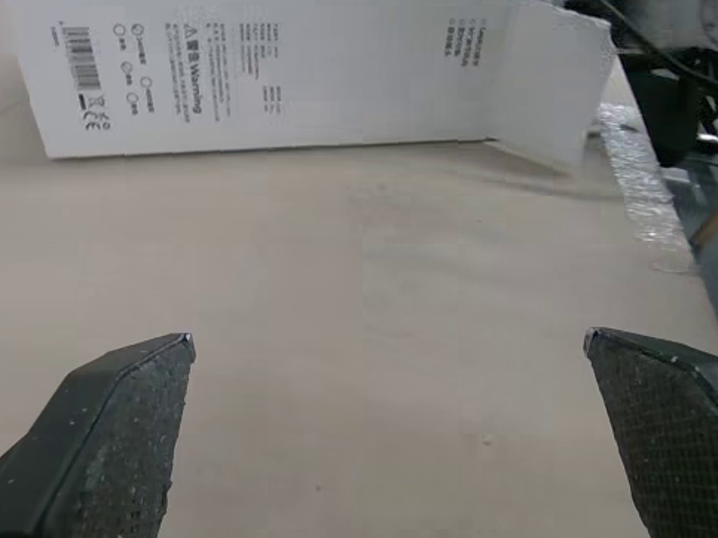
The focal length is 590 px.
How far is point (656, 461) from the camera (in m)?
0.080
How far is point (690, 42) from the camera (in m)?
0.306
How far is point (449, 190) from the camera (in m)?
0.318
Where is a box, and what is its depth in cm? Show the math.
Position in the image: (275, 63)
Endpoints: (18, 52), (609, 66)
Size in the image = √((609 - 18)² + (66 - 52)²) = 591 px
Physical size ≈ 29.1 cm
Depth = focal length × physical size / size in the image = 590 × 29.1 / 591 = 29.1 cm
